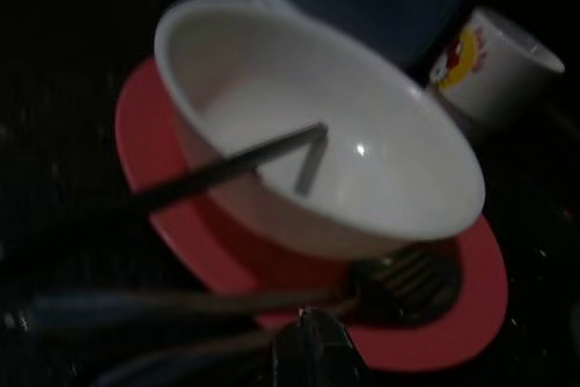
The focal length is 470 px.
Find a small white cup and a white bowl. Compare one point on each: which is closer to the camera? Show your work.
Small white cup: at (493, 68), depth ≈ 34.9 cm
White bowl: at (251, 74), depth ≈ 23.7 cm
Depths: 23.7 < 34.9
Closer to the camera: white bowl
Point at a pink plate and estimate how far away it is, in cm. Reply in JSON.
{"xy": [234, 262], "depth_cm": 16.8}
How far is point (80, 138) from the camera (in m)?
0.195
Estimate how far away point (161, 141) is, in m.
0.192
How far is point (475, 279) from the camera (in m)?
0.231
